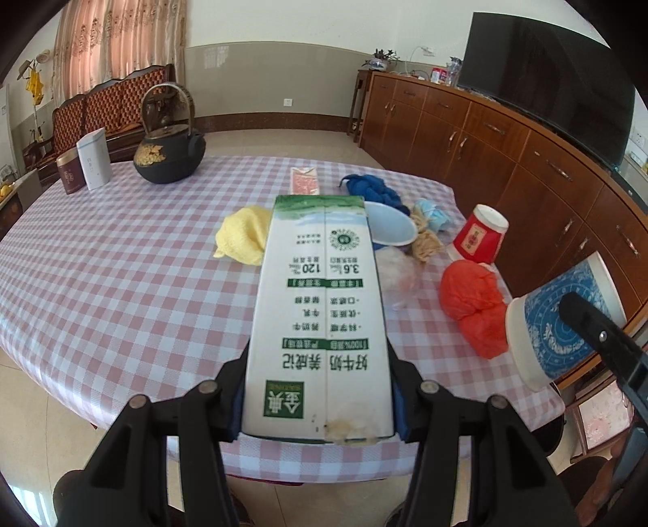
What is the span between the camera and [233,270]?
0.834ft

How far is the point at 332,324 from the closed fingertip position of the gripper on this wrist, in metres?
0.04

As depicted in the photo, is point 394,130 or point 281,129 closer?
point 394,130

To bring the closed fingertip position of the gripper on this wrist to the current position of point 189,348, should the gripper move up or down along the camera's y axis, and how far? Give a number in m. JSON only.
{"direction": "down", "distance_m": 0.027}

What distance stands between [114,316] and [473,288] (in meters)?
0.36

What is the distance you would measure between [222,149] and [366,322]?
6.877 feet

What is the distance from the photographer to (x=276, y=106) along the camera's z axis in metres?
2.08

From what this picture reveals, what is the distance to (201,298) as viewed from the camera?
0.734 ft

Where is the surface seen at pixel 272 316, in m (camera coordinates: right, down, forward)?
(-0.018, 0.016, 0.098)

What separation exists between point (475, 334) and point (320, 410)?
0.19m

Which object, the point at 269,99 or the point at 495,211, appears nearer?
the point at 495,211

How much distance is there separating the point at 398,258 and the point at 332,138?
2.42 m

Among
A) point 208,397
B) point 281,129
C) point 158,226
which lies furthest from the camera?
point 281,129

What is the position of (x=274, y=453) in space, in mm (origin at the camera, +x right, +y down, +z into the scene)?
(-30, 124, 139)

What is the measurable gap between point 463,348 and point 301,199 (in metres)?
0.21

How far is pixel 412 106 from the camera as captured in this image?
1249mm

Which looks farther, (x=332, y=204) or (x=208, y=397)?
(x=332, y=204)

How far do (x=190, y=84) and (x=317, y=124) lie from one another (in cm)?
143.5

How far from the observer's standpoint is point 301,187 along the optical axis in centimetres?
29.5

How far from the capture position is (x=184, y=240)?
280 mm

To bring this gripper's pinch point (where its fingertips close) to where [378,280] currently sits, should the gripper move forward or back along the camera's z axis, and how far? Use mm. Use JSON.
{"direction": "back", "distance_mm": 22}

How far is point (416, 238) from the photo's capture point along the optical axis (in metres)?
0.24

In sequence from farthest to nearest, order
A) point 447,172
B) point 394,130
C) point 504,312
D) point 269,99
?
point 269,99, point 394,130, point 447,172, point 504,312

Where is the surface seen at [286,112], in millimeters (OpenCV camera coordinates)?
(-308, -1696, 2153)

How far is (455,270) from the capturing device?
21.8 cm

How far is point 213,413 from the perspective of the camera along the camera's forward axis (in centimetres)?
6.5

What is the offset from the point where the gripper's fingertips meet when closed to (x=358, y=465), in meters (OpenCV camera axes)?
(0.030, 0.103, 0.009)
